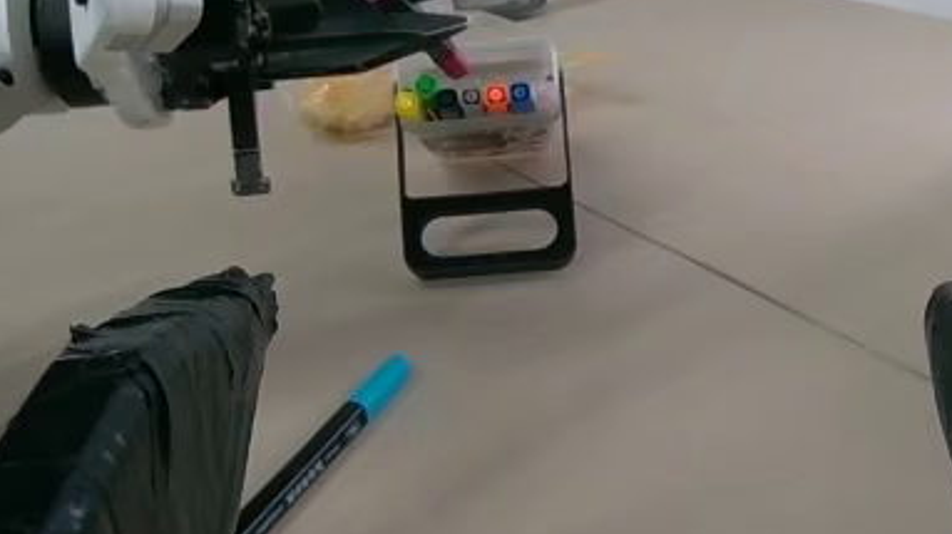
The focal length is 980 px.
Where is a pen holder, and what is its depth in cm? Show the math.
Location: (498, 117)
Opposite edges: (474, 46), (493, 274)
Size in the image = sqrt((493 - 474)^2 + (274 - 46)^2) = 229 px
Physical size ≈ 10.0 cm
Depth = focal length * physical size / size in the image = 980 * 10.0 / 229 = 42.8 cm
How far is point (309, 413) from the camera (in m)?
0.35
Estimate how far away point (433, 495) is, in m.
0.31
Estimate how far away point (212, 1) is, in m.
0.30
